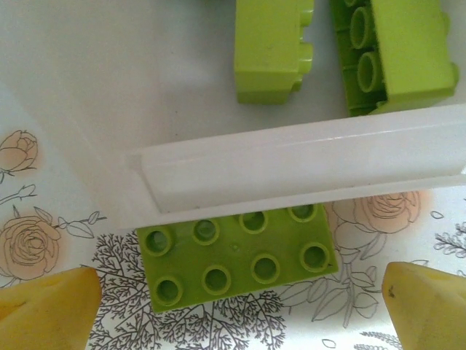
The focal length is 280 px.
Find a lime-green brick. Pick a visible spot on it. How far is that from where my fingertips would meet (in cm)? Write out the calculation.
Where the fingertips would meet: at (240, 279), depth ≈ 9.4 cm
Lime-green brick: at (199, 262), depth ≈ 9.3 cm
Forward = object depth − fingertip depth = 9.3 − 9.4 = -0.1 cm
Right of the fingertips ≈ -1.3 cm
Down from the fingertips ≈ -0.6 cm
Distance = √(forward² + right² + down²) = √((-0.1)² + (-1.3)² + (-0.6)²) = 1.4 cm
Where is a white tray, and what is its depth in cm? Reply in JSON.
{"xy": [127, 83], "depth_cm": 8.2}
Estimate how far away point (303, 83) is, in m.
0.113
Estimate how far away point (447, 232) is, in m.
0.111
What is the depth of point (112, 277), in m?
0.114
